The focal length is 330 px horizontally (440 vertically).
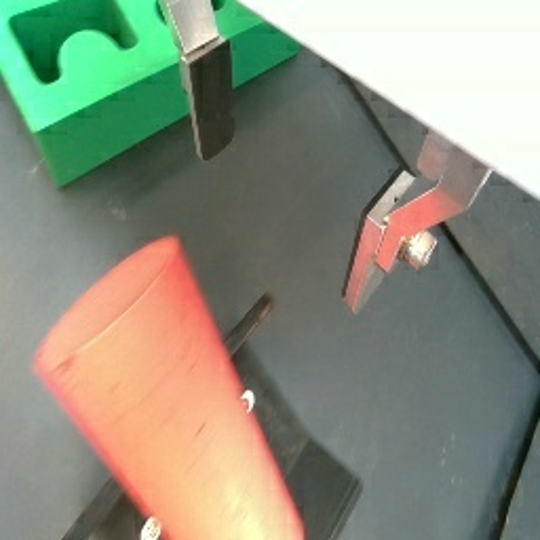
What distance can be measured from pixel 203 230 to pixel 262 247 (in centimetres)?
4.6

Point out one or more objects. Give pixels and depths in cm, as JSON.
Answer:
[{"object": "board", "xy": [106, 85], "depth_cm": 19.3}]

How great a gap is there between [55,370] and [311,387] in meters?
0.18

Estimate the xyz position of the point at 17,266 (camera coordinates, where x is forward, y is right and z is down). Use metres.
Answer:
(0.200, -0.151, -0.001)

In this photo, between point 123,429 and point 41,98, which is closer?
point 123,429

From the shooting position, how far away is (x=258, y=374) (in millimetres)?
224

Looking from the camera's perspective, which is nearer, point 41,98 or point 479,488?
point 41,98

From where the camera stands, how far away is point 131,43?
0.710 ft

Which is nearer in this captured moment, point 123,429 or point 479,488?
point 123,429

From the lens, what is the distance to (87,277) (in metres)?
0.21

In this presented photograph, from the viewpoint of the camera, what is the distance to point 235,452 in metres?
0.14

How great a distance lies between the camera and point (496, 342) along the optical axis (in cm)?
30.7

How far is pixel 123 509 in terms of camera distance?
7.16 inches

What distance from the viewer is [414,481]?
0.812ft

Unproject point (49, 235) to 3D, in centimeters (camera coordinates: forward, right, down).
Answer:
(21.0, -13.8, -1.7)

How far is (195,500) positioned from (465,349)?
266mm

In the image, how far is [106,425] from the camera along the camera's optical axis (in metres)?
0.11

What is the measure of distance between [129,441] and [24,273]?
143mm
